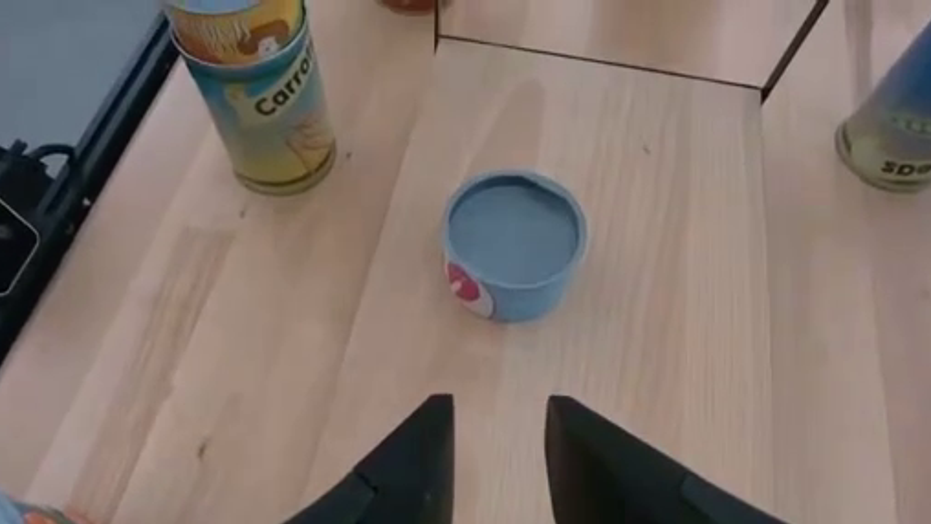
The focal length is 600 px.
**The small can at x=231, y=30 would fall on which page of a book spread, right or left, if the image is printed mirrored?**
Right

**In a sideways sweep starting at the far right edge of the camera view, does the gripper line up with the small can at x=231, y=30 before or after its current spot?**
After

